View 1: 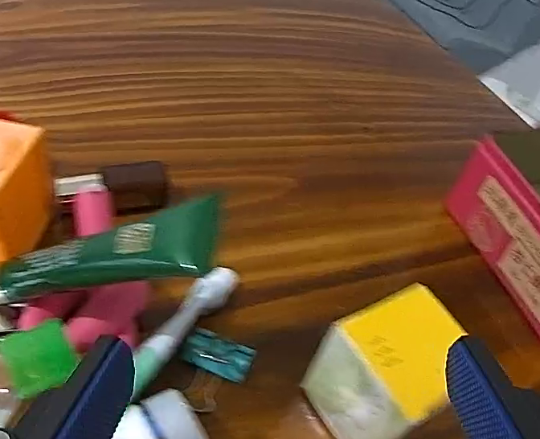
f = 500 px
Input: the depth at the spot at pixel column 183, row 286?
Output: Approx. 23.0 cm.
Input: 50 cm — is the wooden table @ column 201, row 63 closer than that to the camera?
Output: Yes.
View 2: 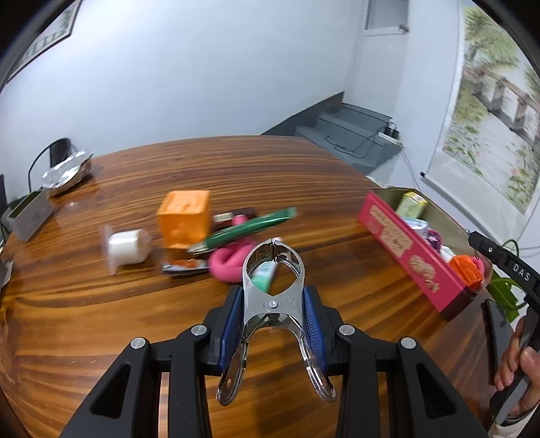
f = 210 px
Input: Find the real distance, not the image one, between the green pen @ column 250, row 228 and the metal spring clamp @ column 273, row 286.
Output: Approx. 6.8 cm.
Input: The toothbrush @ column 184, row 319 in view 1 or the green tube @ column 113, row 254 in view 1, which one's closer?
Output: The green tube.
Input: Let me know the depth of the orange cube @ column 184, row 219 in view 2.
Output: Approx. 21.7 cm.
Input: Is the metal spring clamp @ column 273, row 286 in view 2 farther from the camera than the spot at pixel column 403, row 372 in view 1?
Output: Yes.
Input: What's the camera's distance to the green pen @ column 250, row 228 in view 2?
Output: Approx. 21.0 cm.
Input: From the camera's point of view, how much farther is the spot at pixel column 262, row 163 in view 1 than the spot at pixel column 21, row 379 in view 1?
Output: Approx. 16.7 cm.
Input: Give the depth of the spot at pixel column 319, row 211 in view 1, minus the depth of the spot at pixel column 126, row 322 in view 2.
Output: 13.2 cm.
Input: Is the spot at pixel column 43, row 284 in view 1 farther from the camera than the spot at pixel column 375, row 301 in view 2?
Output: No.
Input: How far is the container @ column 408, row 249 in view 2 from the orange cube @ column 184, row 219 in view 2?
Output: Approx. 29.5 cm.
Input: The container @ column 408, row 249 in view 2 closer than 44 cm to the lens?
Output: Yes.
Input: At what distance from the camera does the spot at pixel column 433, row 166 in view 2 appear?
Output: Approx. 94.3 cm.
